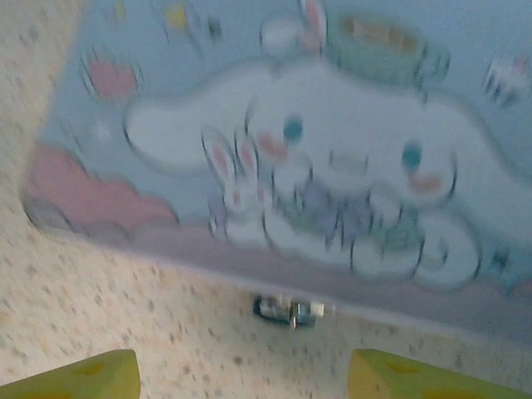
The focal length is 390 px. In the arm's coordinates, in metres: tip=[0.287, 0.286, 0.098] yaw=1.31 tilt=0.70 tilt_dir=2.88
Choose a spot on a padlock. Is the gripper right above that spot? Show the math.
Padlock: pixel (290, 311)
Spot straight below the gripper: (242, 348)
Offset right in the picture ≈ 0.022 m
Offset up in the picture ≈ 0.015 m
Picture right, in the arm's axes = (cos(yaw), sin(yaw)) = (cos(1.31), sin(1.31)) = (0.258, 0.966)
Picture up, in the arm's axes = (-sin(yaw), cos(yaw)) = (-0.966, 0.258)
Move = offset right × picture right + offset up × picture up = 0.022 × (0.258, 0.966) + 0.015 × (-0.966, 0.258) = (-0.009, 0.025) m
Target = tip + move = (0.287, 0.286) + (-0.009, 0.025) = (0.278, 0.311) m
Distance to move = √((-0.009)² + 0.025²) = 0.027 m
Lined up (within 0.02 m)? 0.027 ≥ 0.02, so no
